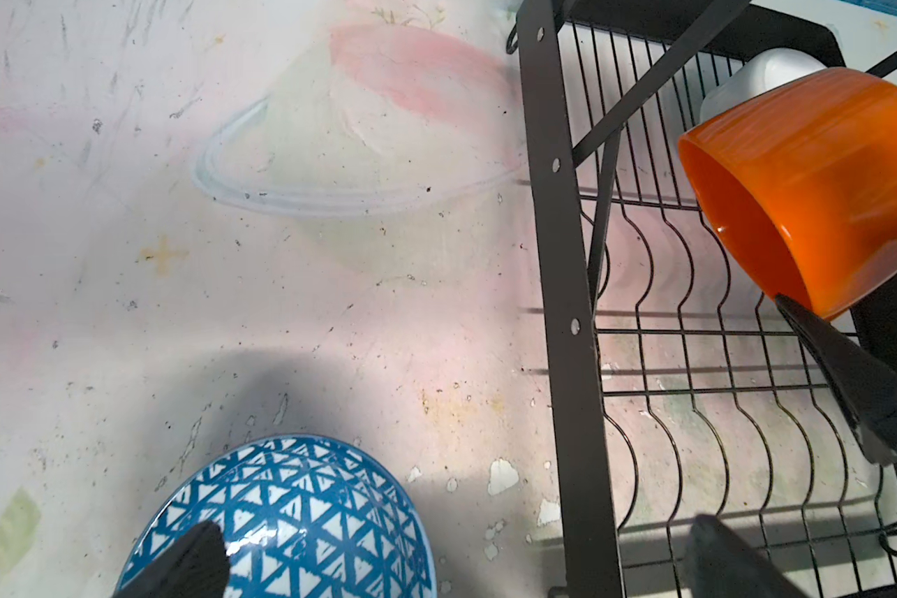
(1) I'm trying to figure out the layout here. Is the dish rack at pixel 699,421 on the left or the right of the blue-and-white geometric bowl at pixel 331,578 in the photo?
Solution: right
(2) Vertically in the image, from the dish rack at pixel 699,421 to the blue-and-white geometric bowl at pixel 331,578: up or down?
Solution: down
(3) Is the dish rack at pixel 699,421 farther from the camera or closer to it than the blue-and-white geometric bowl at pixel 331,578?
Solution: farther
